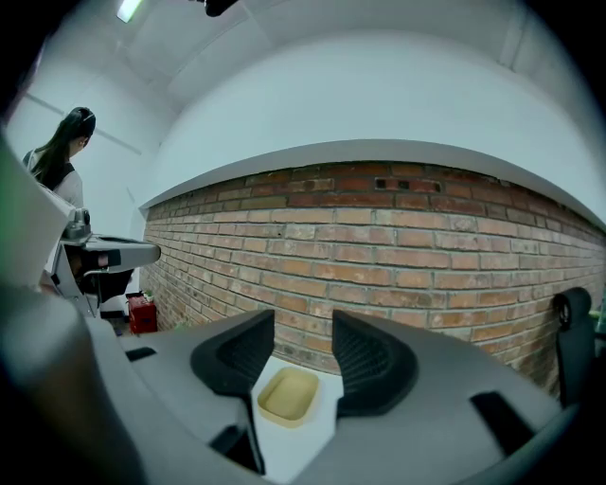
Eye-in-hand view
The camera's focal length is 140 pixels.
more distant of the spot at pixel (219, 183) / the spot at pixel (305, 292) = spot at pixel (219, 183)
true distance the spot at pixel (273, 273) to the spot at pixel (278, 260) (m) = 0.051
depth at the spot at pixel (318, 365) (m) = 0.369
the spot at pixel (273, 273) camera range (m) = 0.480
